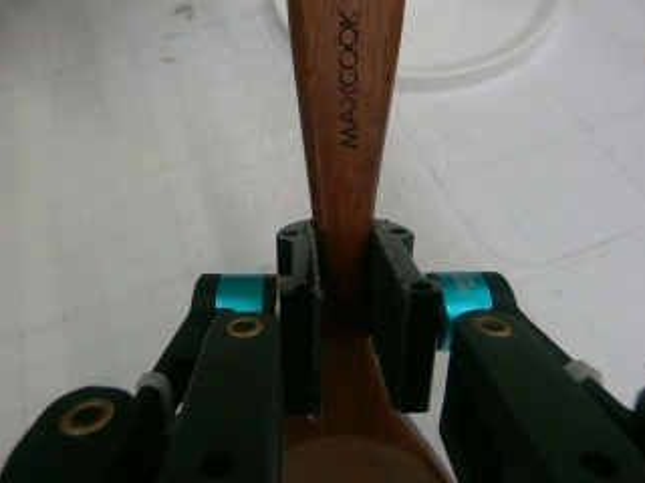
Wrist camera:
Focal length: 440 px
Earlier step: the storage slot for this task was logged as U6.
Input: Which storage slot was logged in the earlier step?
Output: The logged storage slot was U6.
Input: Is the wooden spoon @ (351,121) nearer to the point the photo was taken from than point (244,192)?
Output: Yes
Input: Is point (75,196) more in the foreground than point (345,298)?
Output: No
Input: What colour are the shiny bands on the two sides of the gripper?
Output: Teal blue
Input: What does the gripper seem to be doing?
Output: It seems to be gripping a wooden utensil by its handle.
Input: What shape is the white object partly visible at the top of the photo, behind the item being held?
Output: It looks round, with a curved rim.
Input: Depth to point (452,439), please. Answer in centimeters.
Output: 7.4 cm
